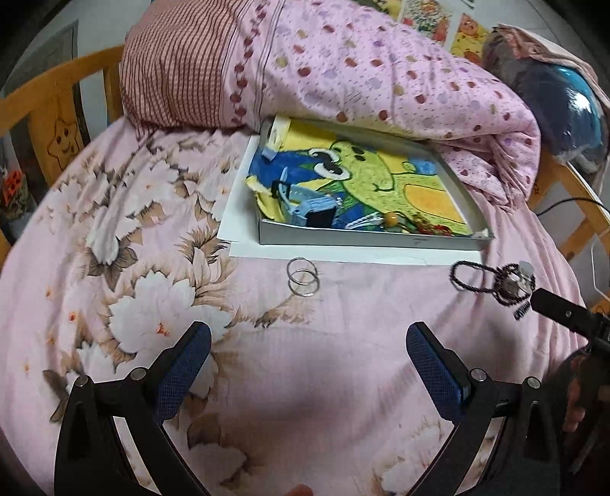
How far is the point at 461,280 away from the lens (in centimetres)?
25.4

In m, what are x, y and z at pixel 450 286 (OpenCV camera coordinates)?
(0.175, 0.036, 0.244)

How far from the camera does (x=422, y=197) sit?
340mm

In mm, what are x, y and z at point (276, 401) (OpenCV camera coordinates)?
(-22, 105, 147)

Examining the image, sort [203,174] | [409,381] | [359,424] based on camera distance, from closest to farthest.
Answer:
[359,424]
[409,381]
[203,174]

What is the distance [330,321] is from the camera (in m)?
0.196

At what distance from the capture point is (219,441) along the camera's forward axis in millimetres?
119

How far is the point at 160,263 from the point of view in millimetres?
194

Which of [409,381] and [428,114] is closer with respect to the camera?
[409,381]

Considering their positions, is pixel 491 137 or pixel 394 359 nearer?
pixel 394 359

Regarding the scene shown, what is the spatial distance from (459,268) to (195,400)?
1.084 feet

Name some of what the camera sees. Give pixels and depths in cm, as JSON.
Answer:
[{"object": "shallow tray", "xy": [372, 239], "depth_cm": 24.2}]

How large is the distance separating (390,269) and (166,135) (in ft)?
1.416

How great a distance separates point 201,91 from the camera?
0.268m

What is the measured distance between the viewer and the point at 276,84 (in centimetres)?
26.3

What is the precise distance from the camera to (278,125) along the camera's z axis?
328mm

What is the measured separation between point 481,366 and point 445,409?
0.652 feet

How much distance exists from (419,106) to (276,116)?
0.233 meters
